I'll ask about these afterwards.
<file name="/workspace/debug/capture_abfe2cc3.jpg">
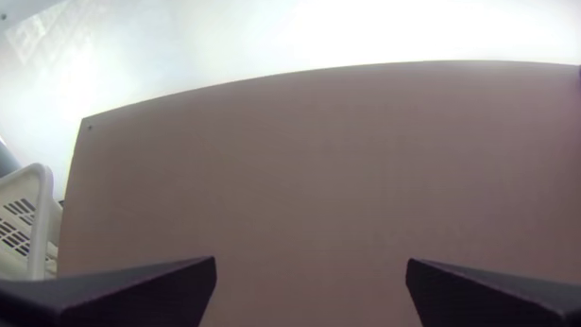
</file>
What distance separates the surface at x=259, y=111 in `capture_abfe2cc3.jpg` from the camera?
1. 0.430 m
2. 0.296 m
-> 1
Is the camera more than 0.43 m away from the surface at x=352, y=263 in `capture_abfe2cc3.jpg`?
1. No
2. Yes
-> 1
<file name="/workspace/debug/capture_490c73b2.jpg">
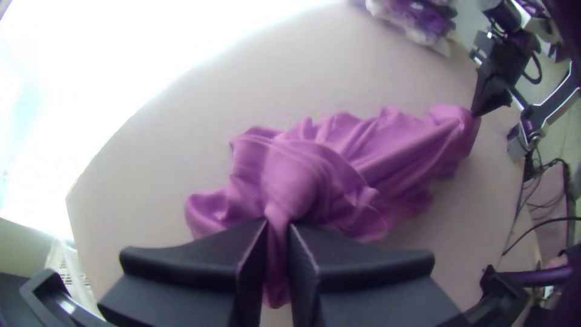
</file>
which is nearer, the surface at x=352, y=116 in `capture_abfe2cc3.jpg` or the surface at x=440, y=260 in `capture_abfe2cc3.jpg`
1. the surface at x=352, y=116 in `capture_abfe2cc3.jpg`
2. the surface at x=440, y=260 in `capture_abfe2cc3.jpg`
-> 2
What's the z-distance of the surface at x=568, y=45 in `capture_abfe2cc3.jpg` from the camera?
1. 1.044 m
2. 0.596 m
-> 2
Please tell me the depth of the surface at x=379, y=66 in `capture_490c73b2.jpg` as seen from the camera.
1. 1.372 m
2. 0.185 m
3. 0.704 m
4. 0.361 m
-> 4
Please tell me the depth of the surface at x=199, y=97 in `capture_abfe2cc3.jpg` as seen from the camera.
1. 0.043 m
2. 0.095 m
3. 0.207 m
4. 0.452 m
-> 4
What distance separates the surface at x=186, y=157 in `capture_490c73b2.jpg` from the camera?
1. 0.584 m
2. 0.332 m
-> 2
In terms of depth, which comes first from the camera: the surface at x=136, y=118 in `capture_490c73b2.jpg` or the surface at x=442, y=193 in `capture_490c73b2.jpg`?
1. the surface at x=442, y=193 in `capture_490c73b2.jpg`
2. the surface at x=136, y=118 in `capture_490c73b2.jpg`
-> 1
